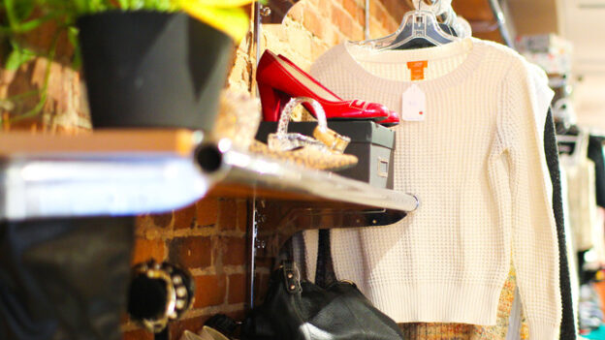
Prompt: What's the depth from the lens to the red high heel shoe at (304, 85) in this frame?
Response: about 1.88 metres

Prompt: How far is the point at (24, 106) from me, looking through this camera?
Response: about 1.51 metres

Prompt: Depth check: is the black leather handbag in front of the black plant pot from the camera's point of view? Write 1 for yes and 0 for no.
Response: 0

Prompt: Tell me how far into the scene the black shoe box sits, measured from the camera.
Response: about 1.91 metres

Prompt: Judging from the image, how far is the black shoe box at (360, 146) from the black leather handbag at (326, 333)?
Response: about 0.33 metres

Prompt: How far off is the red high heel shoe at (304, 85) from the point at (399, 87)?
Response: about 0.35 metres

